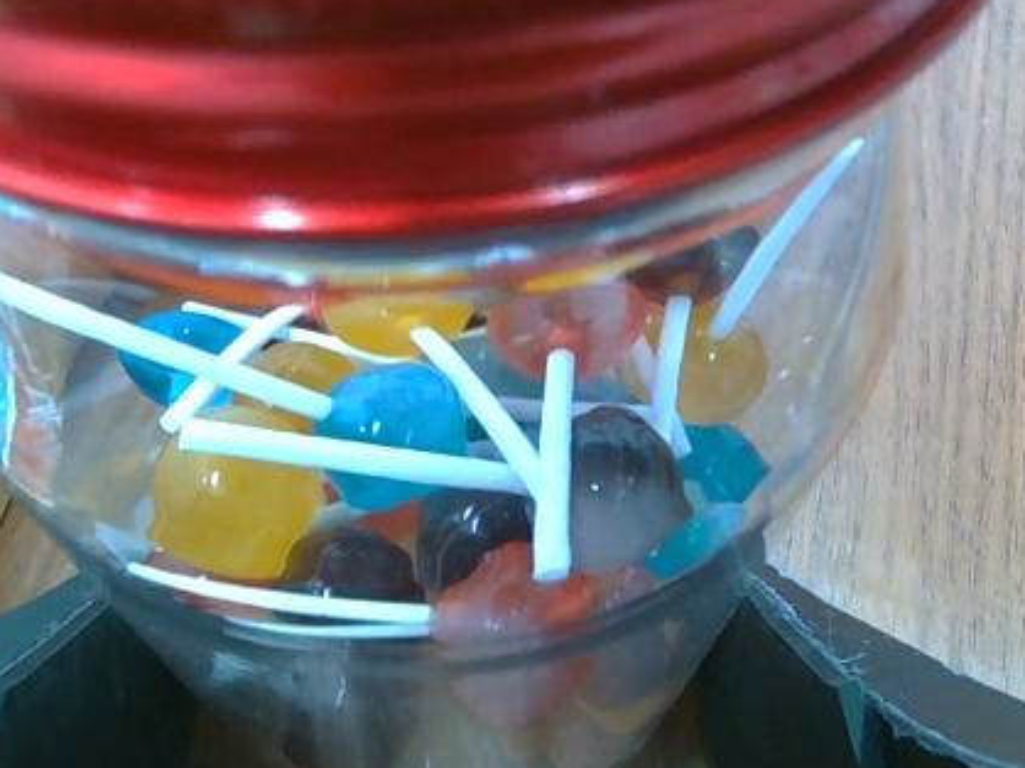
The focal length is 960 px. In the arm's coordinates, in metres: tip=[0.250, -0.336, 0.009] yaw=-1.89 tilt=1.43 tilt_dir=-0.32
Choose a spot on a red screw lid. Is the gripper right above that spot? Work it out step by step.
Red screw lid: pixel (430, 13)
Going straight down, the gripper lands at: (454, 565)
Offset right in the image ≈ 0.008 m (measured in the arm's xy plane; from this camera angle, the point appears left of the landing spot)
Offset up in the image ≈ -0.023 m (measured in the arm's xy plane; from this camera angle, the point appears above the landing spot)
Image right, in the arm's axes = (cos(yaw), sin(yaw)) = (cos(-1.89), sin(-1.89)) = (-0.314, -0.949)
Image up, in the arm's axes = (-sin(yaw), cos(yaw)) = (0.949, -0.314)
Move = offset right × image right + offset up × image up = 0.008 × (-0.314, -0.949) + (-0.023) × (0.949, -0.314) = (-0.024, 0.000) m
Goal = tip + move = (0.250, -0.336) + (-0.024, 0.000) = (0.226, -0.336) m
Length of the move = √((-0.024)² + 0.000²) = 0.024 m
Lined up (within 0.02 m)? 0.024 ≥ 0.02, so no
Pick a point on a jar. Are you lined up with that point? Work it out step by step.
Jar: pixel (408, 258)
Going straight down, the gripper lands at: (454, 565)
Offset right in the image ≈ 0.004 m
Offset up in the image ≈ -0.026 m (measured in the arm's xy plane; from this camera angle, the point appears above the landing spot)
Image right, in the arm's axes = (cos(yaw), sin(yaw)) = (cos(-1.89), sin(-1.89)) = (-0.314, -0.949)
Image up, in the arm's axes = (-sin(yaw), cos(yaw)) = (0.949, -0.314)
Move = offset right × image right + offset up × image up = 0.004 × (-0.314, -0.949) + (-0.026) × (0.949, -0.314) = (-0.026, 0.004) m
Goal = tip + move = (0.250, -0.336) + (-0.026, 0.004) = (0.224, -0.332) m
Length of the move = √((-0.026)² + 0.004²) = 0.026 m
Lined up (within 0.02 m)? 0.026 ≥ 0.02, so no
